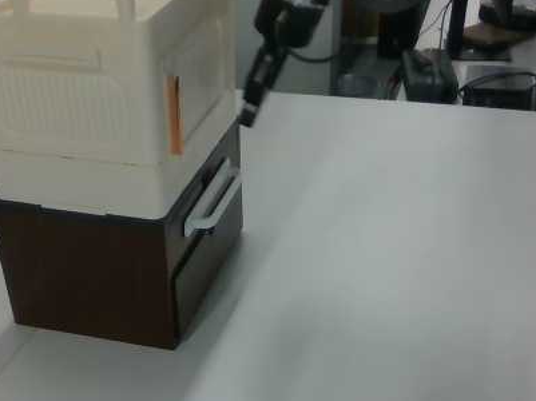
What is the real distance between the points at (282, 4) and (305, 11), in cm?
2.9
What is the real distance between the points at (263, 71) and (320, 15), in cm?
9.0
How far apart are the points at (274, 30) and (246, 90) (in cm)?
8.1
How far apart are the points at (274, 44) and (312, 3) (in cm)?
6.6
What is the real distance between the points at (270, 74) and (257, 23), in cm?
6.3
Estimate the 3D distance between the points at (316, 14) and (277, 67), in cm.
8.0
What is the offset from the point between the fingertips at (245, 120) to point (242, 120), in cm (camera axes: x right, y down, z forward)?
-0.4, 0.1, -0.6
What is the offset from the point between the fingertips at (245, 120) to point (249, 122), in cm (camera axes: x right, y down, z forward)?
0.4, 0.5, -1.4
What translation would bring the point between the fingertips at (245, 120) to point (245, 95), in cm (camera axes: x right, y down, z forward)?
-0.4, -1.9, -5.8
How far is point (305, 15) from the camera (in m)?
0.95
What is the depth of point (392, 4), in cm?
82.6
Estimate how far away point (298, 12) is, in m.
0.95
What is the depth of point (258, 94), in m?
1.01
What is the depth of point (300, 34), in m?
0.97
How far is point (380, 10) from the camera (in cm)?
84.1
